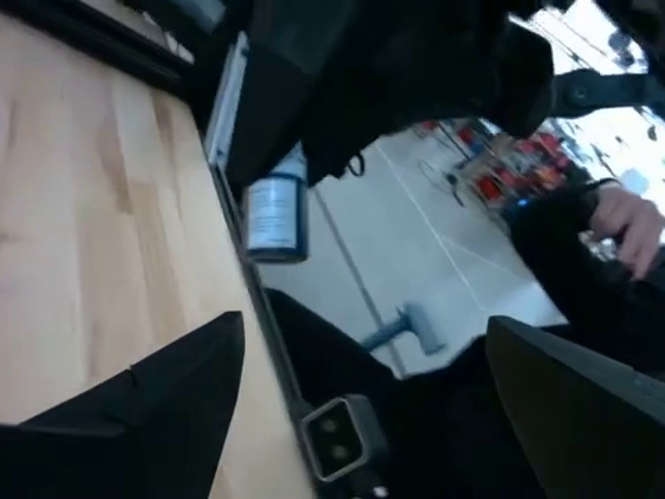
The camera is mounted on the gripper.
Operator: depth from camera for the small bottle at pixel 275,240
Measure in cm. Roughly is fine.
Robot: 12cm from the camera.
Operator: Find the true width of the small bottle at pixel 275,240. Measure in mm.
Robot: The small bottle at pixel 275,240: about 16mm.
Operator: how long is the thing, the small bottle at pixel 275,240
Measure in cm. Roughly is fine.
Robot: Looks like 3cm.
